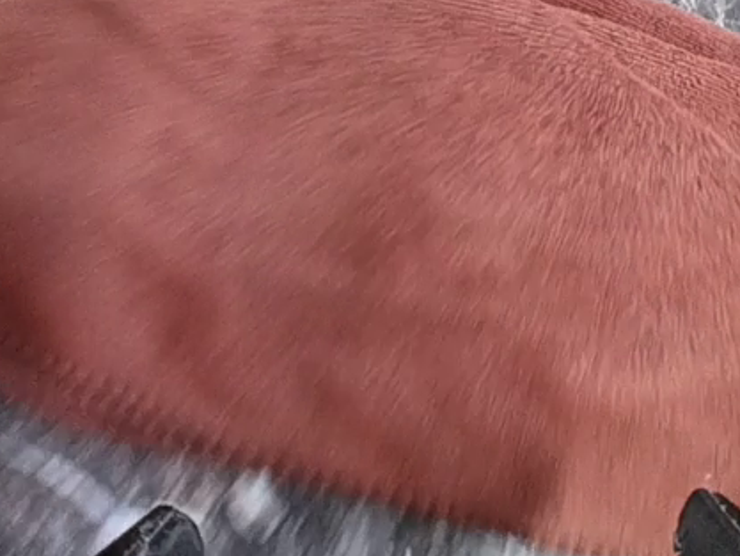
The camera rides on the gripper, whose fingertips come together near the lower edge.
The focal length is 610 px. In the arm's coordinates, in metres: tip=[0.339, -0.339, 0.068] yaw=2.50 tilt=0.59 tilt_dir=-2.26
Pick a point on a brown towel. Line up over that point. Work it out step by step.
Brown towel: at (409, 215)
Where the gripper would land: (436, 488)
Gap right in the image ≈ -0.004 m
Gap up in the image ≈ 0.061 m
Image right, in the arm's axes = (cos(yaw), sin(yaw)) = (cos(2.50), sin(2.50)) = (-0.801, 0.598)
Image up, in the arm's axes = (-sin(yaw), cos(yaw)) = (-0.598, -0.801)
Move = gap right * image right + gap up * image up = -0.004 * (-0.801, 0.598) + 0.061 * (-0.598, -0.801) = (-0.033, -0.051) m
Target = tip + move = (0.339, -0.339) + (-0.033, -0.051) = (0.306, -0.390) m
Distance to move = sqrt((-0.033)^2 + (-0.051)^2) = 0.061 m
Already lined up (within 0.02 m)? 0.061 >= 0.02, so no
